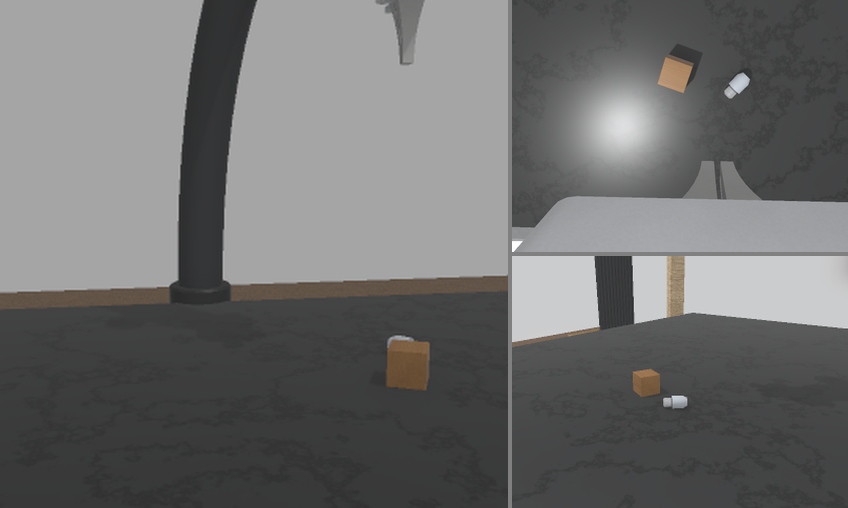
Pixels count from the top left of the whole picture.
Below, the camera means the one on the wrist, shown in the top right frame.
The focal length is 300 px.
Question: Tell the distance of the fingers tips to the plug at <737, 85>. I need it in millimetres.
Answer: 286

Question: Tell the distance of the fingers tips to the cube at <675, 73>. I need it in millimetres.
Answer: 271

